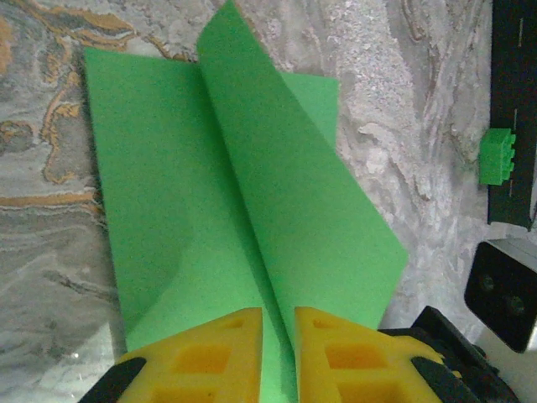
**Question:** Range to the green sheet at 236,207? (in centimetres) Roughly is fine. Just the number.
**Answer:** 11

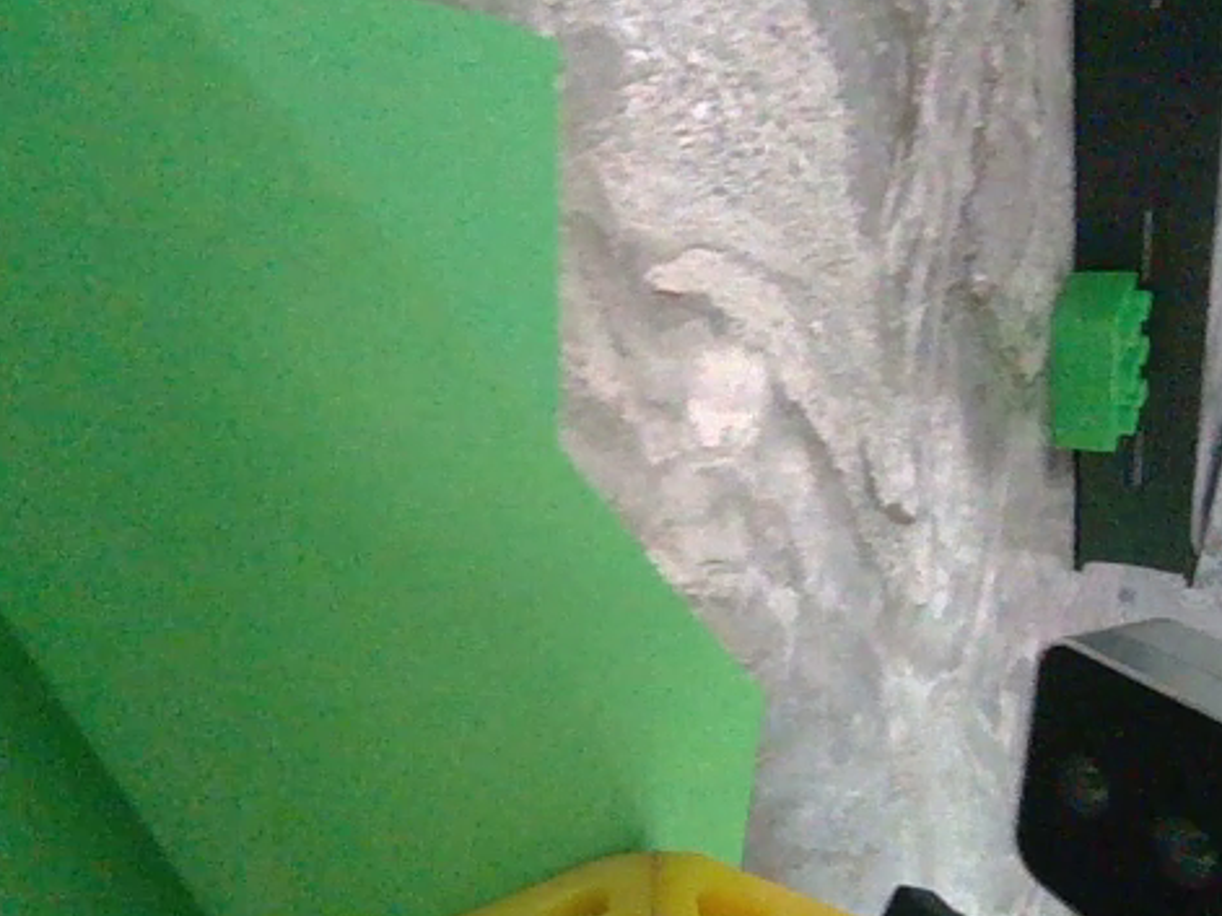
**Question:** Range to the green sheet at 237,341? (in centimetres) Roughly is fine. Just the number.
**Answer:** 6

